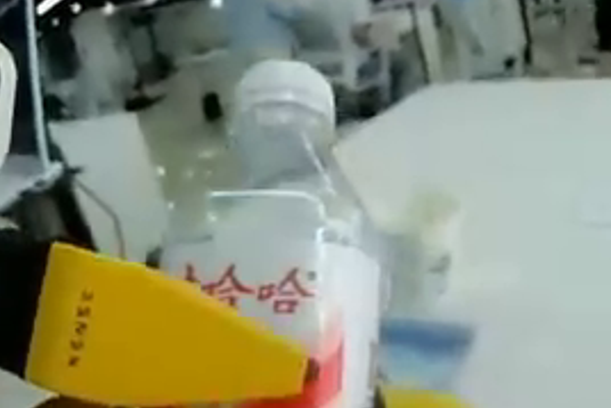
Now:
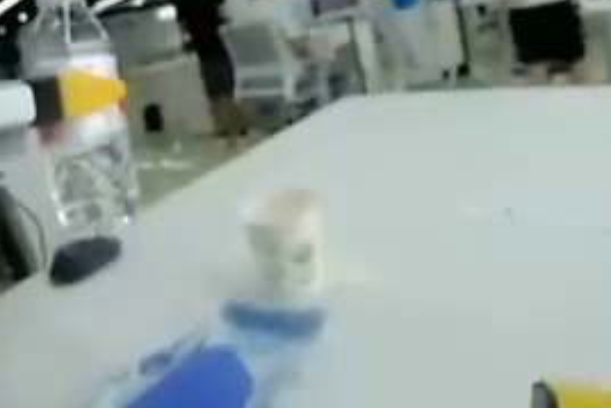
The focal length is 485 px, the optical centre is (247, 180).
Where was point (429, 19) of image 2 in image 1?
[492, 5]
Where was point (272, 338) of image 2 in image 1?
[418, 354]
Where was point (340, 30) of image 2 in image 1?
[402, 17]
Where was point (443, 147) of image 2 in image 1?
[544, 141]
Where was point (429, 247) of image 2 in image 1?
[558, 251]
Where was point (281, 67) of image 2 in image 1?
[342, 54]
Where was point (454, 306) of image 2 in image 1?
[596, 316]
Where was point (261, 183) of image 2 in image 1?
[360, 178]
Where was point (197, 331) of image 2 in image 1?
hidden
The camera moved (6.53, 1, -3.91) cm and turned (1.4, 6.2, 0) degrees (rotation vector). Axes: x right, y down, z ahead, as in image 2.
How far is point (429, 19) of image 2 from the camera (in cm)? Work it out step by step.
Same point in image 1: (492, 5)
Lens distortion: too large to triangulate
Depth ≈ 278.7 cm
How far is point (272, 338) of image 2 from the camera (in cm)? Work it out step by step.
Same point in image 1: (418, 354)
Lens distortion: too large to triangulate
Depth ≈ 35.1 cm
